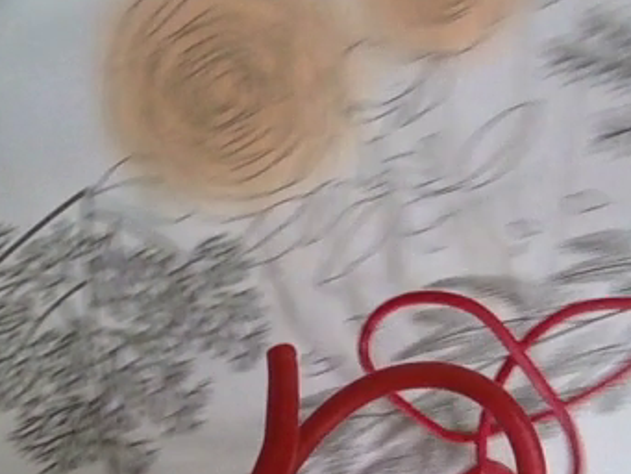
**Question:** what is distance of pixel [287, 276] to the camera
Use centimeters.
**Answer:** 12.3 centimeters from the camera.

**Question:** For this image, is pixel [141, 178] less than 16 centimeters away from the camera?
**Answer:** Yes.

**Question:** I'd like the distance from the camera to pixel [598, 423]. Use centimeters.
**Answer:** Depth: 14.3 centimeters.

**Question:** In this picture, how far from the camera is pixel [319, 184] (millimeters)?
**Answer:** Maybe 125 millimeters.

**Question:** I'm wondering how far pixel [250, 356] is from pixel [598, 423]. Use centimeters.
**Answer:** Close to 7.0 centimeters.

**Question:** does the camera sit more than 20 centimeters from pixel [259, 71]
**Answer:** No.

